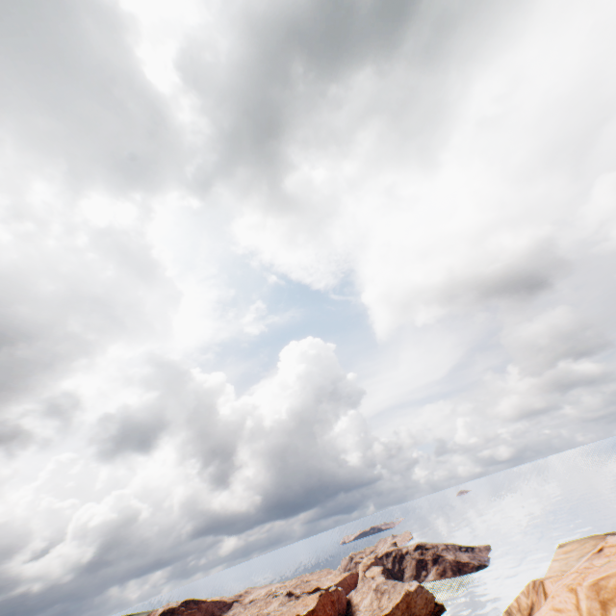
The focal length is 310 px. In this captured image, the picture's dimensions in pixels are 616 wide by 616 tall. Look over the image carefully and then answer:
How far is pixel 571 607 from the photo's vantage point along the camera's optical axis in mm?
7539

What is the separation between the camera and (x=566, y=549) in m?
12.6

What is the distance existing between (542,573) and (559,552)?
332ft

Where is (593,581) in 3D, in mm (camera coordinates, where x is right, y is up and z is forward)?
(7087, -6800, 7648)

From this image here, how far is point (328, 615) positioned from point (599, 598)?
9762cm

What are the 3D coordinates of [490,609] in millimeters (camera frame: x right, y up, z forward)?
(41342, -68394, 69812)

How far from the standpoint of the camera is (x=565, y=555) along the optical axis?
12.0 m

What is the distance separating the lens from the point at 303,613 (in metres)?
71.2

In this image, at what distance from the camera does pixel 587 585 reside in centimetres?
763

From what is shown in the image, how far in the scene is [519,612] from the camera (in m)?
10.5

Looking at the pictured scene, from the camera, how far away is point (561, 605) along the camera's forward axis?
7.73 meters

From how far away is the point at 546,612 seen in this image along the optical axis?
7926mm

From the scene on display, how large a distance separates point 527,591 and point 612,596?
4.25 meters

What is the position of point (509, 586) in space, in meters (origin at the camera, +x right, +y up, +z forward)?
(50.86, -70.28, 77.69)

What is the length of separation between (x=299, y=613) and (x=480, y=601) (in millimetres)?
44414

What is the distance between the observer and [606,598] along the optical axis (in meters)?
7.15
